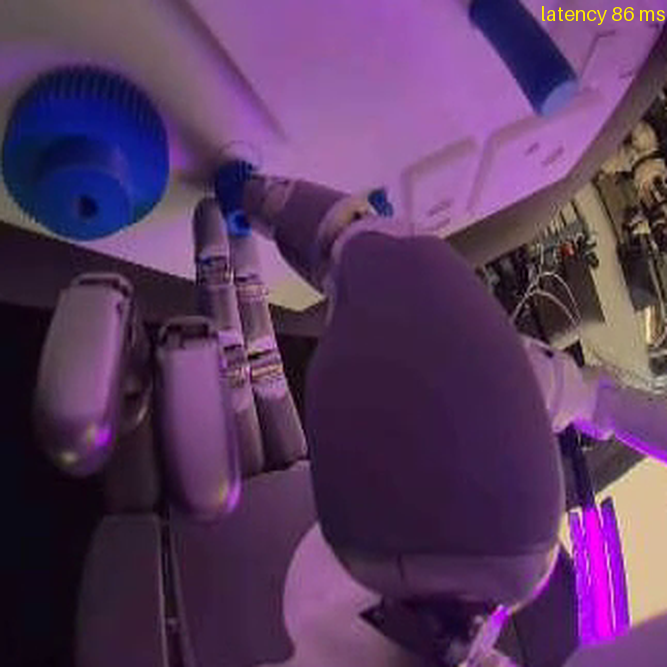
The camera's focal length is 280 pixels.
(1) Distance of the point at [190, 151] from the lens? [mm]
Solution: 93
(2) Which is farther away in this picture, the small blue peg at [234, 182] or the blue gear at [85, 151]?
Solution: small blue peg
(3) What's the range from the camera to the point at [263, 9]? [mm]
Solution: 52
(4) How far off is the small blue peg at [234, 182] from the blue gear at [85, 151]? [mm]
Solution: 61
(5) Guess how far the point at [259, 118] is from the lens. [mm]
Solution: 94
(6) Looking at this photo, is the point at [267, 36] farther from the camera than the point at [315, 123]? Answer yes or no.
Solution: no
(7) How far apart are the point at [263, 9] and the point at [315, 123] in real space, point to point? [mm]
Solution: 50
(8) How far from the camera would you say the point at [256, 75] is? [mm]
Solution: 72
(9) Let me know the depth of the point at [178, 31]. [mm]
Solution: 52
